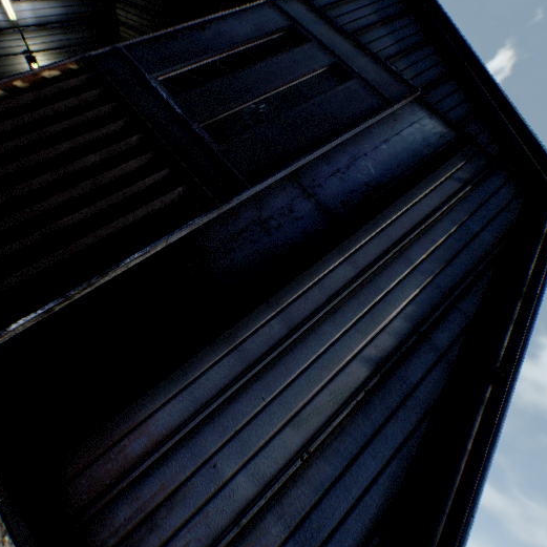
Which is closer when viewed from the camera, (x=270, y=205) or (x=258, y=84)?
(x=270, y=205)

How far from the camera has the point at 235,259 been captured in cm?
568

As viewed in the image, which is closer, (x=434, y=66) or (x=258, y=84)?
(x=258, y=84)

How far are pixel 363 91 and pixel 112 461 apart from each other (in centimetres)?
867

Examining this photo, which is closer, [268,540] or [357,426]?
[268,540]

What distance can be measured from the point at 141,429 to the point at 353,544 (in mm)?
3066

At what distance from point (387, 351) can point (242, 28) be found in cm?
812

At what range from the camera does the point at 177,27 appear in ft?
24.5

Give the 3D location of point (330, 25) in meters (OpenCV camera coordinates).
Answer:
(1.51, -6.65, 8.73)

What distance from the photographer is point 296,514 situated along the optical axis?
4507 mm

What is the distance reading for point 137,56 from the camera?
22.6 ft

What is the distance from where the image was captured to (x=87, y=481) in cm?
415

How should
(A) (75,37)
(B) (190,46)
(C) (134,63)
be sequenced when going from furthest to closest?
(A) (75,37), (B) (190,46), (C) (134,63)

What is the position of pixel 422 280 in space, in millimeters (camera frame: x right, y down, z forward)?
(2699, 117, 6311)

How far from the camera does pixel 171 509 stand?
13.9 feet

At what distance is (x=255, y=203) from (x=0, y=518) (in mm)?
5362

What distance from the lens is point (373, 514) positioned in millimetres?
4700

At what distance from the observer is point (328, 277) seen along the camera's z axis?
19.5 ft

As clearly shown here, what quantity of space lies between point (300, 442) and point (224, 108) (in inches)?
246

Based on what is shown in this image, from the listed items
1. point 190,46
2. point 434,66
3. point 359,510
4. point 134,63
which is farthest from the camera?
point 434,66

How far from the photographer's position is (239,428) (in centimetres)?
474

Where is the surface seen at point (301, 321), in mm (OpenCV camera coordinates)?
(442, 768, 5523)

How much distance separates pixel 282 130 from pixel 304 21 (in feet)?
13.6
